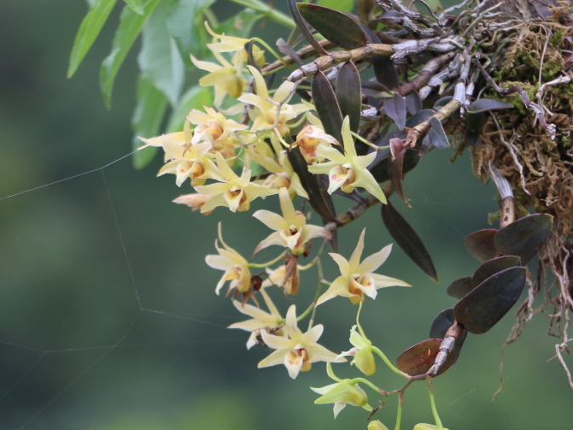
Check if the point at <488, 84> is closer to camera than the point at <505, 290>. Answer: nope
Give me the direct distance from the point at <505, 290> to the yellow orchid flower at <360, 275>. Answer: 2.2 inches
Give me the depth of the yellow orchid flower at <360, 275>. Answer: 10.1 inches
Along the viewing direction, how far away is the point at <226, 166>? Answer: 9.7 inches
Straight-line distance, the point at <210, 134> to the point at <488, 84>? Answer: 4.9 inches
